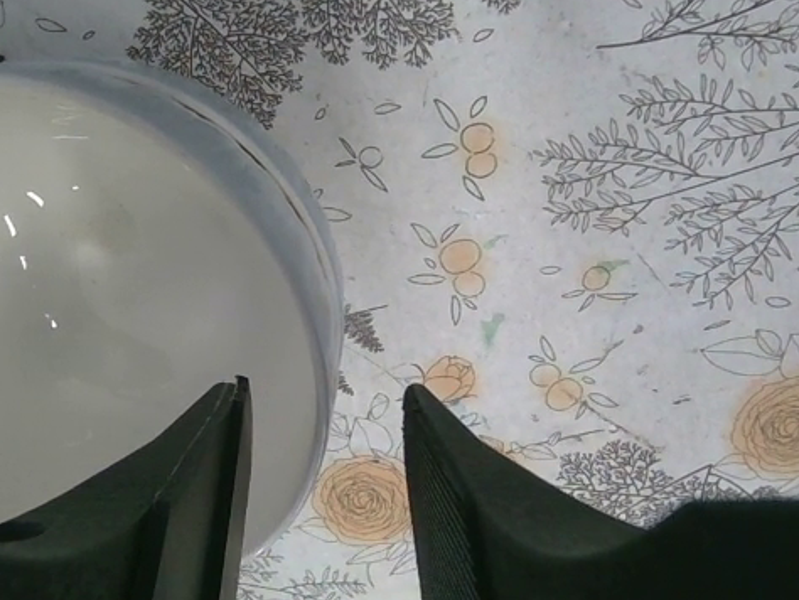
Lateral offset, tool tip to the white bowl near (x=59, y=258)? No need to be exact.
It's 0.07 metres left.
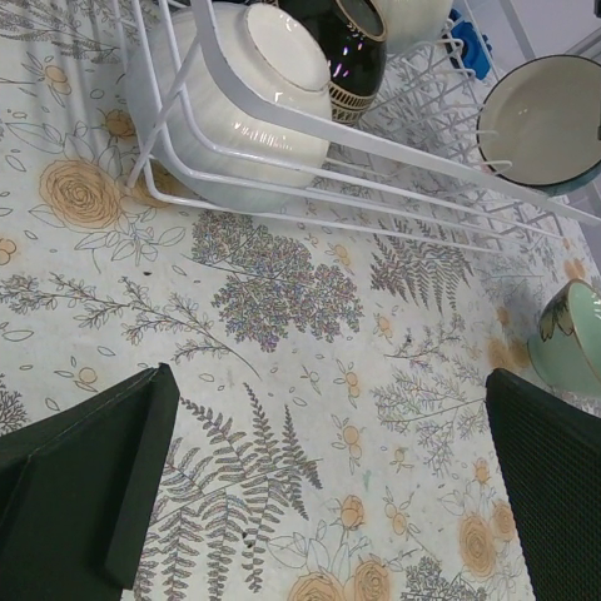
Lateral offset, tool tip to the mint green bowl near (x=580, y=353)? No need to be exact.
It's 0.21 metres right.
